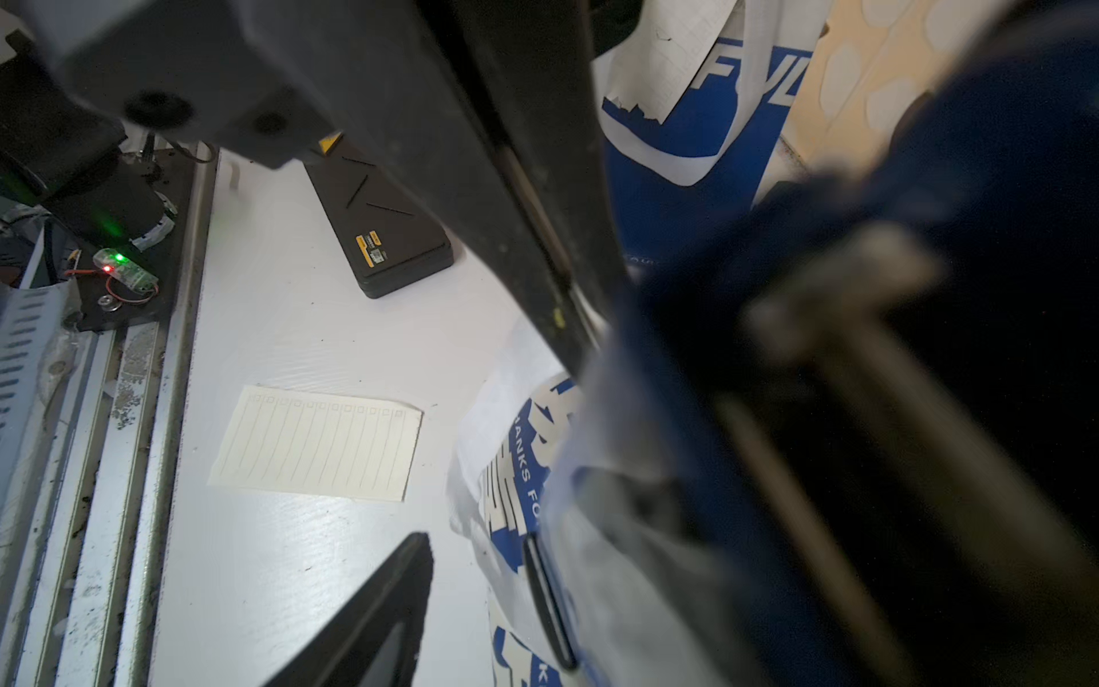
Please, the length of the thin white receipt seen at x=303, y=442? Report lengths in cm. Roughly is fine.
Somewhere around 14 centimeters.
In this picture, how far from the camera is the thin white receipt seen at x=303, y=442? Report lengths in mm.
It's roughly 300 millimeters from the lens.
